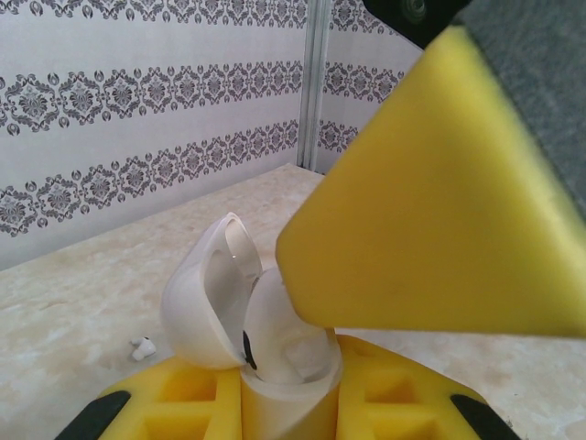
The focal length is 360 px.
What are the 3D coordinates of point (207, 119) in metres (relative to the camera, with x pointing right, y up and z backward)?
(-0.150, 0.194, -0.678)

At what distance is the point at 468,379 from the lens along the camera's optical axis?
1.217 ft

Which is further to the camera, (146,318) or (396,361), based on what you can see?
(146,318)

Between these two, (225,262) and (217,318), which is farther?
(225,262)

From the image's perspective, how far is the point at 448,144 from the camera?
0.121 feet

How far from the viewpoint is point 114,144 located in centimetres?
55.4

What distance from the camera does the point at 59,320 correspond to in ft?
1.333

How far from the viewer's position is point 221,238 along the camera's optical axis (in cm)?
8.8

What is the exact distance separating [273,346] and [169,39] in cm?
61.6

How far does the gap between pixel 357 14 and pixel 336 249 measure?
0.831 meters

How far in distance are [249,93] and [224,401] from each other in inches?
29.19

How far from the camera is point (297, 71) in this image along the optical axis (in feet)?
2.691

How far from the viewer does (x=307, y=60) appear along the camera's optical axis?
0.827m

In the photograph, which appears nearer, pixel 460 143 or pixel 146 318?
pixel 460 143

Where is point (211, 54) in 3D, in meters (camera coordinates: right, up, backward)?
(-0.134, 0.298, -0.635)

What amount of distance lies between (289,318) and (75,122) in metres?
0.547

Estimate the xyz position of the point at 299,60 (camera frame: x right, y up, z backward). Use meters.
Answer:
(0.030, 0.368, -0.817)

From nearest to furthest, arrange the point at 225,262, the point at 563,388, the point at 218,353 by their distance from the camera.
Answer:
1. the point at 218,353
2. the point at 225,262
3. the point at 563,388

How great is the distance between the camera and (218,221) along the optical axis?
9.6 centimetres

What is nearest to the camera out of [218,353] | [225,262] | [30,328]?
[218,353]

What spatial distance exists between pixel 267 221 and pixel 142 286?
9.68 inches

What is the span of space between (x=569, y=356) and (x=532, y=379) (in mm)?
73

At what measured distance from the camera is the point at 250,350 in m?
0.069
